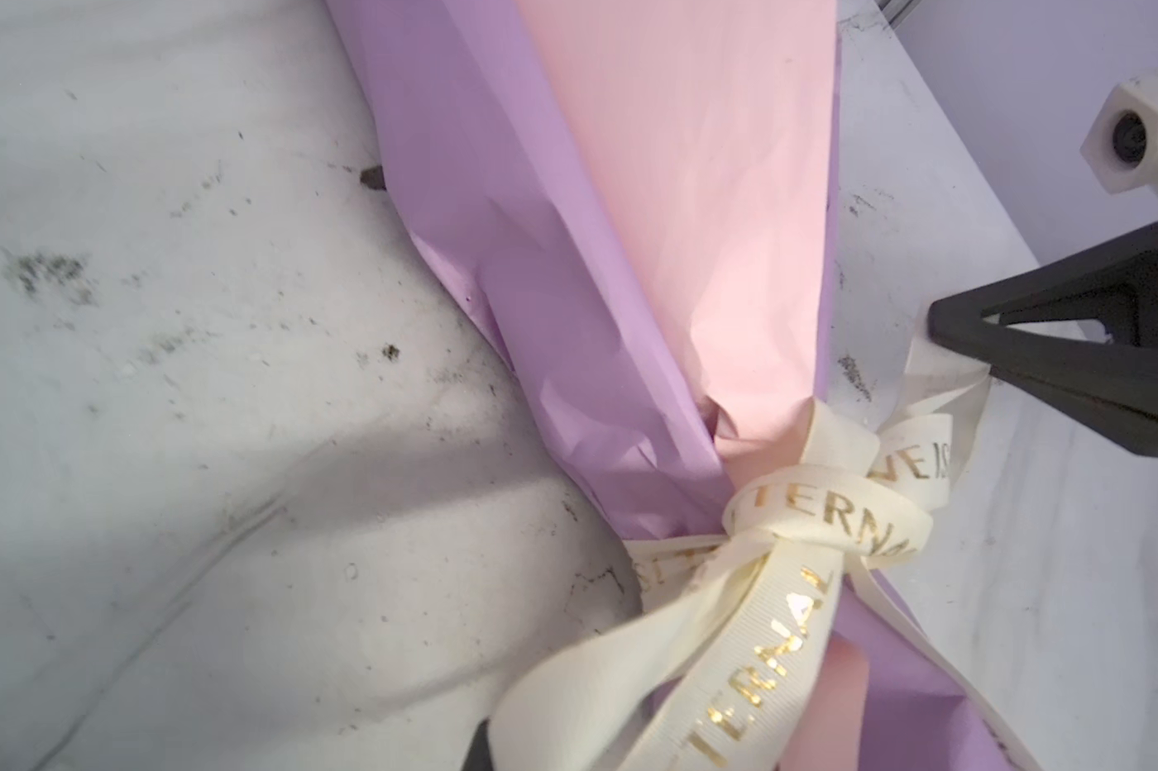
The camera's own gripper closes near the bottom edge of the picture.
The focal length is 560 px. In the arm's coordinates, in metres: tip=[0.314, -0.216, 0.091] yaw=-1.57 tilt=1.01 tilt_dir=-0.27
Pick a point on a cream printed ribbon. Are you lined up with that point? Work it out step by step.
Cream printed ribbon: at (737, 593)
Spot straight below the gripper: (411, 759)
Error right in the picture ≈ 0.049 m
Error up in the picture ≈ 0.028 m
Picture right, in the arm's axes = (cos(yaw), sin(yaw)) = (cos(-1.57), sin(-1.57)) = (0.001, -1.000)
Picture up, in the arm's axes = (-sin(yaw), cos(yaw)) = (1.000, 0.001)
Move = error right × picture right + error up × picture up = 0.049 × (0.001, -1.000) + 0.028 × (1.000, 0.001) = (0.028, -0.049) m
New position = tip + move = (0.314, -0.216) + (0.028, -0.049) = (0.342, -0.265) m
Length of the move = √(0.028² + (-0.049)²) = 0.056 m
Lined up (within 0.02 m)? 0.056 ≥ 0.02, so no
